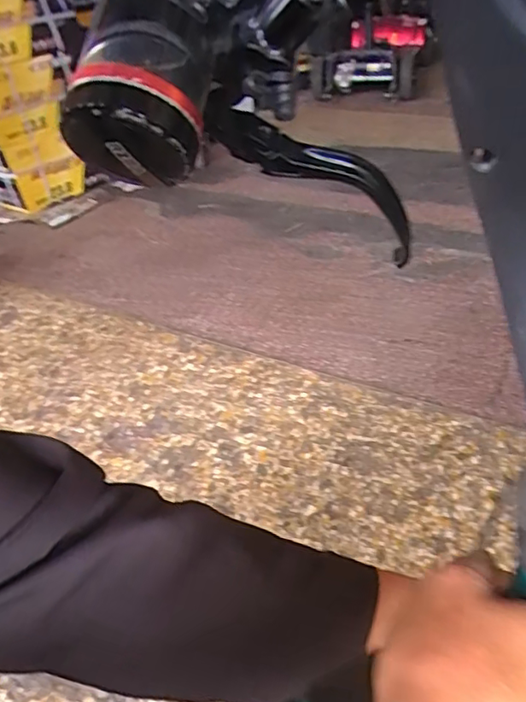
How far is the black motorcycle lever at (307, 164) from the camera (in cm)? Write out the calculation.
Endpoints: (208, 96), (411, 232)
True span ≈ 13.1 cm
Apparent span = sqrt((411 - 208)^2 + (232 - 96)^2) = 244 px
Focal length ≈ 550 px
Depth = focal length * true span / apparent span = 550 * 13.1 / 244 = 29.5 cm
